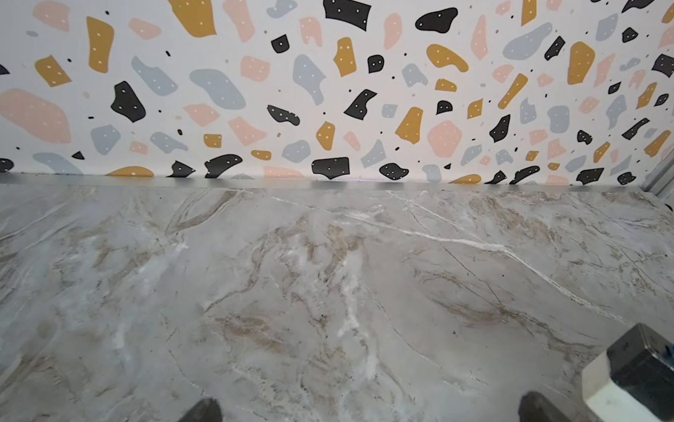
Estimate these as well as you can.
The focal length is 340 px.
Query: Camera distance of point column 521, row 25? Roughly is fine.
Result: 41 cm or so.
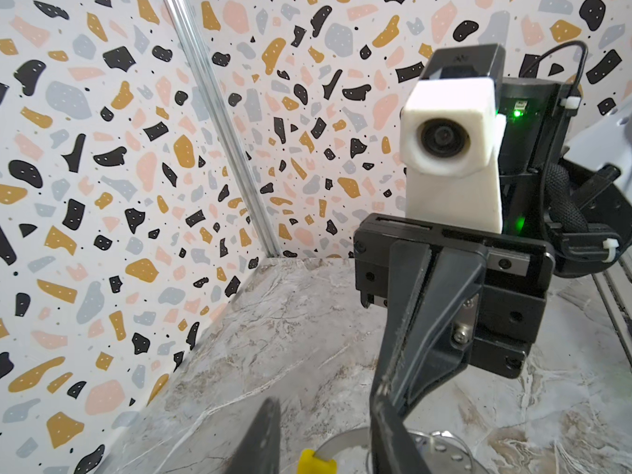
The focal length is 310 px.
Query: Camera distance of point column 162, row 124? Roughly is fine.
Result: 65 cm or so.
